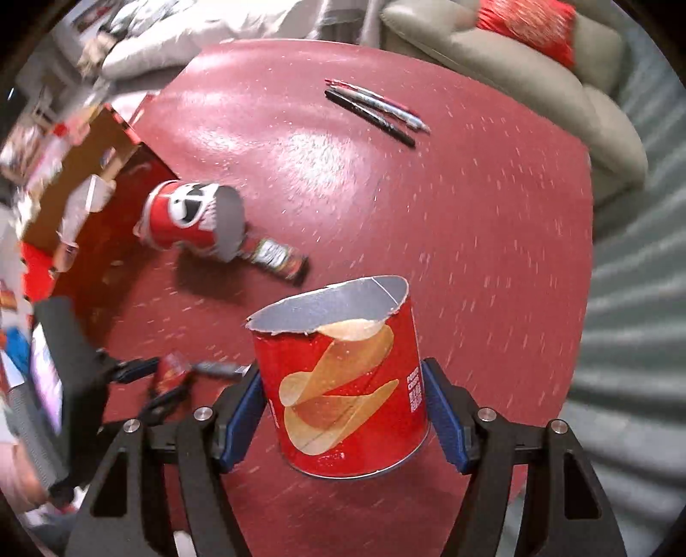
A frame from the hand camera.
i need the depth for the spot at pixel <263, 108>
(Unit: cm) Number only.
25.4
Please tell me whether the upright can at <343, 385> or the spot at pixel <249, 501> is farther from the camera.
spot at pixel <249, 501>
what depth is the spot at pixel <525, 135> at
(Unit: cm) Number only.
23.3
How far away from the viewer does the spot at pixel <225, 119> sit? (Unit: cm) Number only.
25.5
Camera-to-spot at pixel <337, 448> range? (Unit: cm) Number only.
7.1
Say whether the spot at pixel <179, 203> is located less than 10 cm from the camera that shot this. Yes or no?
no
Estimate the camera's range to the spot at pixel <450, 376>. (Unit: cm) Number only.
19.7
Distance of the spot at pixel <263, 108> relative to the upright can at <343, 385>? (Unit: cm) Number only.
32.6
